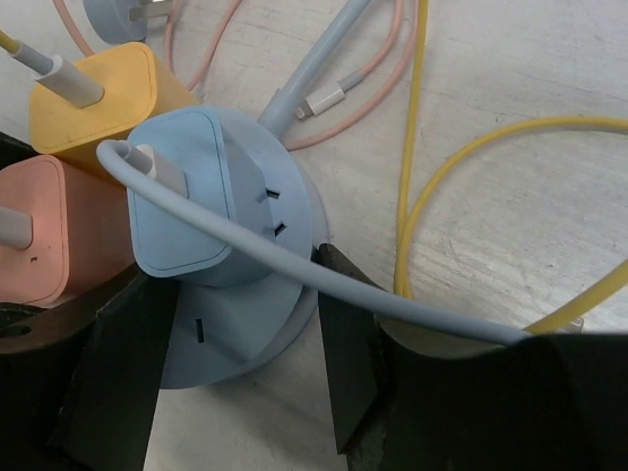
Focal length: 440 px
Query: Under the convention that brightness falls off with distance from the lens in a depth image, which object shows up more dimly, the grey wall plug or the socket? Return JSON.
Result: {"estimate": "the grey wall plug"}
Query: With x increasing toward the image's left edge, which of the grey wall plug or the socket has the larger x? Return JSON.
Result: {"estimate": "the grey wall plug"}
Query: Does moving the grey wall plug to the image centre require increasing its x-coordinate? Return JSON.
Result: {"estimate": "yes"}
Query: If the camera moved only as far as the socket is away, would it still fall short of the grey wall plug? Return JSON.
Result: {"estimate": "yes"}
